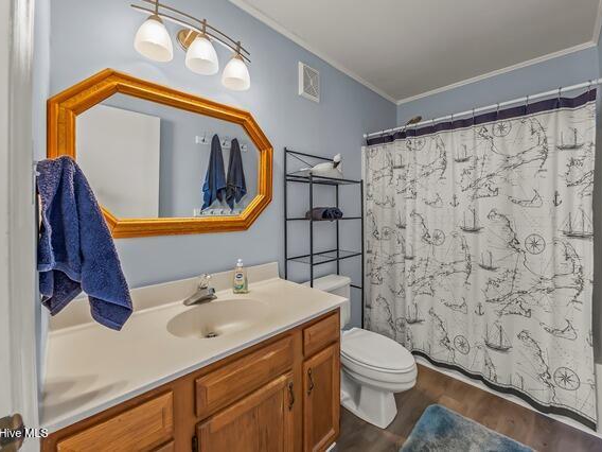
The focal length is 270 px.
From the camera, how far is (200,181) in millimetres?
1397

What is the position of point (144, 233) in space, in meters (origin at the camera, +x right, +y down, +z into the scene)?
(-0.70, 0.04, 1.20)

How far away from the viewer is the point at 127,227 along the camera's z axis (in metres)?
1.16

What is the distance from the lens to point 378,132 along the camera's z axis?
249cm

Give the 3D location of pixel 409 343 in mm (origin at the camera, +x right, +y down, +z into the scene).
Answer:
(871, 947, 2248)

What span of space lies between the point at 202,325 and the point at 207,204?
60 centimetres

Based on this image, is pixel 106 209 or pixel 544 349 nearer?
pixel 106 209

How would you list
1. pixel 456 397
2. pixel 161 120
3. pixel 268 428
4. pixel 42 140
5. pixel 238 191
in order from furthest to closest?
pixel 456 397 → pixel 238 191 → pixel 161 120 → pixel 268 428 → pixel 42 140

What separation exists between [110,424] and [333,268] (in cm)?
165

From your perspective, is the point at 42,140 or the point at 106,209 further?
the point at 106,209

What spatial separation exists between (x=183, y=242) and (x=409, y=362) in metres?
1.39

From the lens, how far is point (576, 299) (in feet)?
5.24

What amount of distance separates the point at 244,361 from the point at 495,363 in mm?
1826

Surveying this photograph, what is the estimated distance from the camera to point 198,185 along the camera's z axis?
1.39 metres

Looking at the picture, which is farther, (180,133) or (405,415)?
(405,415)

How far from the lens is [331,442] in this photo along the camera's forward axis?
139 cm

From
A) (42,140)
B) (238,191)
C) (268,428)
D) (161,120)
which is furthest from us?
(238,191)

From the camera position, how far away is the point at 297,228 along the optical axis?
188cm

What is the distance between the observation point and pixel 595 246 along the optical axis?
1.68 m

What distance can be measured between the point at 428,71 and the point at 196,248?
2.26 m

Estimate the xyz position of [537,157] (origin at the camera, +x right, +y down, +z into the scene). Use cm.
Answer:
(143, -41, 170)

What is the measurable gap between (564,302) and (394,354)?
102 cm

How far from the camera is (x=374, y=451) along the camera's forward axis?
4.83 feet
